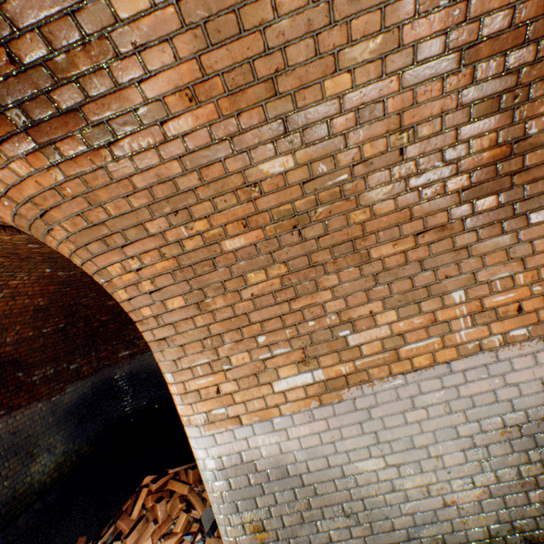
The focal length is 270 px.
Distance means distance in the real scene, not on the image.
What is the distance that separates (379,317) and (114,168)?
75.5 inches

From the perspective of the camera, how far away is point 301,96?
4.62 feet

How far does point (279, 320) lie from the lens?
1.98 metres

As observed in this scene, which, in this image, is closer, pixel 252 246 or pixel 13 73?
pixel 13 73

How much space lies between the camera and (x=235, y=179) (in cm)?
163

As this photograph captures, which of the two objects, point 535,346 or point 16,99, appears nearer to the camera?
point 16,99

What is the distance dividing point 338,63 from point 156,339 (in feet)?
6.88

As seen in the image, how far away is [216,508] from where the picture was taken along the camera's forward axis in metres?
2.16

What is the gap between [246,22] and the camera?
3.89 ft

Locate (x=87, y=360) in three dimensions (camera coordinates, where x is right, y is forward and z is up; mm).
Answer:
(-4657, 6852, -2237)

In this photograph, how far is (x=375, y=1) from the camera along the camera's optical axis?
120 centimetres

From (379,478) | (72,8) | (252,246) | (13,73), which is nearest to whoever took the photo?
(72,8)

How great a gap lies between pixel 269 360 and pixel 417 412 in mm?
1121

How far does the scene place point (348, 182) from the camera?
1682 mm

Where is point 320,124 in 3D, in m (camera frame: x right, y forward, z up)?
(0.27, 1.50, 0.81)

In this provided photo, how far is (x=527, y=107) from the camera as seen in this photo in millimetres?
1529

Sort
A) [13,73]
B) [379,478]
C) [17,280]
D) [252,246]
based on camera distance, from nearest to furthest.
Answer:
[13,73], [252,246], [379,478], [17,280]

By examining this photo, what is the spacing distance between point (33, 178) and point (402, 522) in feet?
10.8

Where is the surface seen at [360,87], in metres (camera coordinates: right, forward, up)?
(0.46, 1.41, 0.96)

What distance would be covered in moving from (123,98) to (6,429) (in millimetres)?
6494

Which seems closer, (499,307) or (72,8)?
(72,8)

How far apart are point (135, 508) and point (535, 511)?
4.04 metres

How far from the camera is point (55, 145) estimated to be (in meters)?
1.42
